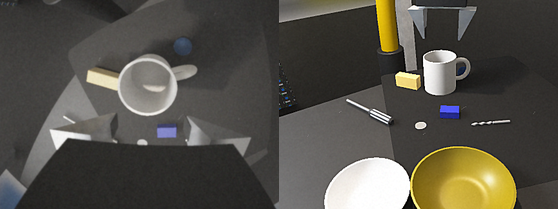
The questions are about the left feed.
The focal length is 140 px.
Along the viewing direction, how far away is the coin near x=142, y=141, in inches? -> Depth: 12.5 in.
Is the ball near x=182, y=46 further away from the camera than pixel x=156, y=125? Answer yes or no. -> No.
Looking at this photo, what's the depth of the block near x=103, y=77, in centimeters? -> Its depth is about 23.5 cm.
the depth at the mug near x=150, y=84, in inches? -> The depth is 10.1 in.
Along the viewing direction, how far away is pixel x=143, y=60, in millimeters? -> Close to 165 mm.
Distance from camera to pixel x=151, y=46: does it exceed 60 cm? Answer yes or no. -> No.
